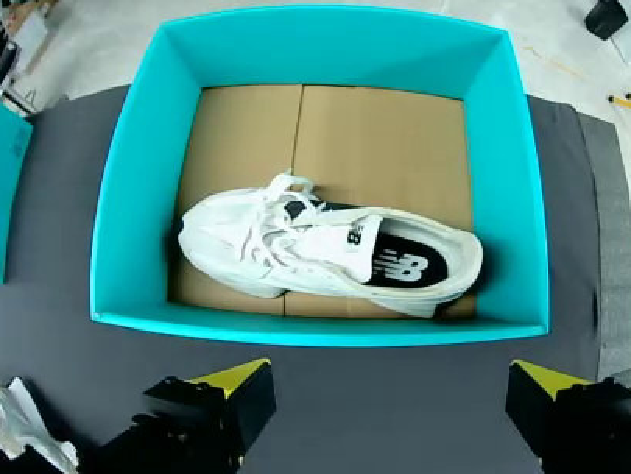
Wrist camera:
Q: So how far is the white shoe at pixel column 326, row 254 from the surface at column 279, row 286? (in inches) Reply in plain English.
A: It's about 2.2 inches.
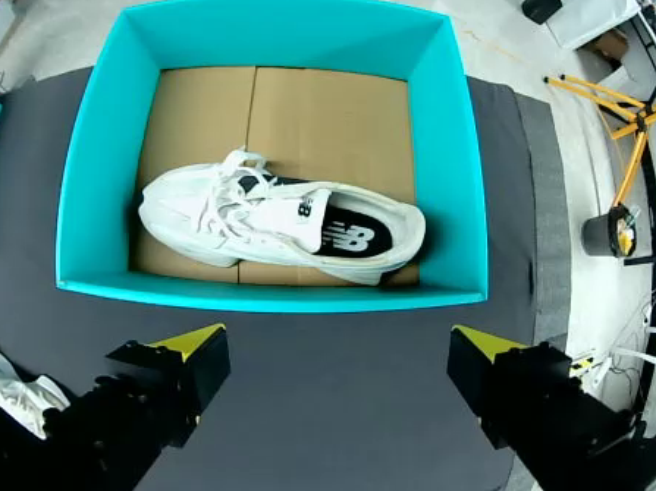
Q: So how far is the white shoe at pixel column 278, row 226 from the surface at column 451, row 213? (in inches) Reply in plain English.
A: It's about 6.5 inches.
